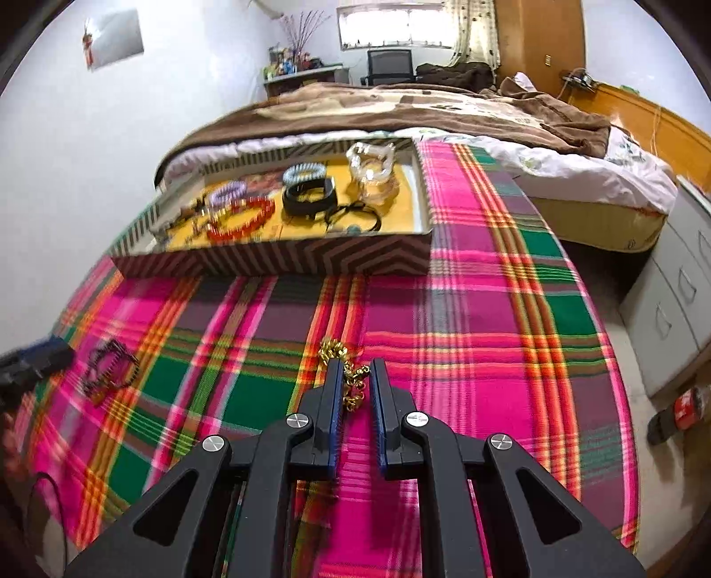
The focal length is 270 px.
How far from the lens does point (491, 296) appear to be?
0.539 ft

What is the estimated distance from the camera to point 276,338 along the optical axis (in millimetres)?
161

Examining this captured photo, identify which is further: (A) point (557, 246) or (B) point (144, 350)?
(A) point (557, 246)

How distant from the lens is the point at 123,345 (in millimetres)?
166

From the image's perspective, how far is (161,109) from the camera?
104.7 cm

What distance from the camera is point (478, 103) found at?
1030 millimetres

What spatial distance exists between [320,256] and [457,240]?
11.1 cm

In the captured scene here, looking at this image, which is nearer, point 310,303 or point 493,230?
point 310,303

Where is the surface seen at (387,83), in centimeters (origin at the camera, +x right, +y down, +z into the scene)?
(32.4, -204.6, 199.6)

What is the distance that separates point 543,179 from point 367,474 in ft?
2.37

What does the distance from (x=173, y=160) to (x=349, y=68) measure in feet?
7.66

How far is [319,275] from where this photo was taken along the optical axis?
0.638ft

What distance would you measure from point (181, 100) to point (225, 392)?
6.566 ft

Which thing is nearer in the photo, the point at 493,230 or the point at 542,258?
the point at 542,258

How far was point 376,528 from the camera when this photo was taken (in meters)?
0.09

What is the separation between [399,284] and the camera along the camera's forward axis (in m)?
0.18

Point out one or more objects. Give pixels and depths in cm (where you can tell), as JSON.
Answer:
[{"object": "plaid cloth", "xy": [467, 337], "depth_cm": 14.7}, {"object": "floor", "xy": [658, 511]}, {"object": "zigzag-patterned tray", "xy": [284, 260], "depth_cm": 18.6}, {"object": "brown blanket", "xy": [400, 111], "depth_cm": 78.1}, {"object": "gold chain", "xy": [349, 368]}]

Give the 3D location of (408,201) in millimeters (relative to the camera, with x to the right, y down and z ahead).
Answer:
(53, -94, 250)
